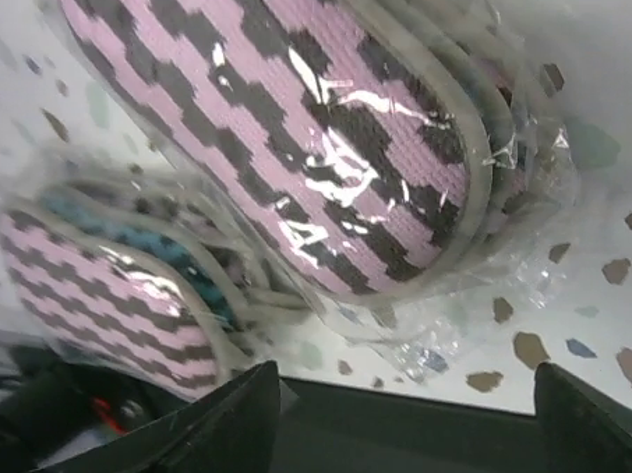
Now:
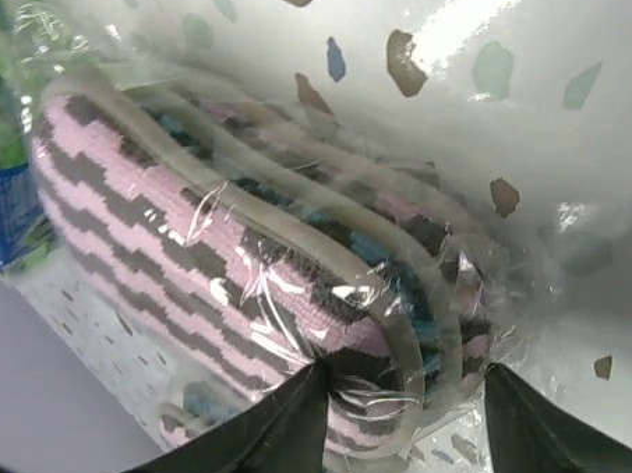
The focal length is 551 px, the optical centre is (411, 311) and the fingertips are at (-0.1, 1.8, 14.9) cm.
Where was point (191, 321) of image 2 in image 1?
[230, 113]
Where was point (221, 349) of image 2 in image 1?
[253, 154]
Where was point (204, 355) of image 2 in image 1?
[220, 155]
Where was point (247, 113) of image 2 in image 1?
out of view
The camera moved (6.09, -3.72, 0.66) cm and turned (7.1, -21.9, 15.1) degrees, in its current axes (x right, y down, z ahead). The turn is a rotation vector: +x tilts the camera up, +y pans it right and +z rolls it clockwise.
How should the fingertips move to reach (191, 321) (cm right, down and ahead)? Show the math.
In image 1: (230, 113)
Lens distortion: small
Corrected for the turn = (230, 113) rotated by (-7.1, 21.9, -15.1) degrees = (415, 219)
Shift in x = 415 - 191 = 224 px
Pixels from centre = 415 - 411 = 4 px
Depth = (focal length * move right - pixels from centre * move ahead) / shift = (551 * 6.09 - 4 * 0.66) / 224 = (3355.59 - 2.64) / 224 = 3352.95 / 224 = 15.0 cm
Right of the camera = (x - centre x) * depth / focal length = (191 - 411) * 15.0 / 551 = -6.0 cm
Down from the camera = (y - centre y) * depth / focal length = (321 - 311) * 15.0 / 551 = 0.3 cm
Offset = (right, down, depth) - fingertips = (-6.0, 0.3, 15.0) - (-0.1, 1.8, 14.9) = (-5.9, -1.5, 0.1) cm
Would closing now pinch that exact spot? no
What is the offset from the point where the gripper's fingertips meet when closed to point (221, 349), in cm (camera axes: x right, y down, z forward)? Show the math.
In image 1: (253, 154)
Lens distortion: small
Corrected for the turn = (253, 154) rotated by (-7.1, 21.9, -15.1) degrees = (443, 247)
Shift in x = 443 - 221 = 222 px
Pixels from centre = 443 - 411 = 32 px
Depth = (focal length * move right - pixels from centre * move ahead) / shift = (551 * 6.09 - 32 * 0.66) / 222 = (3355.59 - 21.12) / 222 = 3334.47 / 222 = 15.0 cm
Right of the camera = (x - centre x) * depth / focal length = (221 - 411) * 15.0 / 551 = -5.2 cm
Down from the camera = (y - centre y) * depth / focal length = (349 - 311) * 15.0 / 551 = 1.0 cm
Offset = (right, down, depth) - fingertips = (-5.2, 1.0, 15.0) - (-0.1, 1.8, 14.9) = (-5.1, -0.8, 0.1) cm
Would closing now pinch that exact spot? no
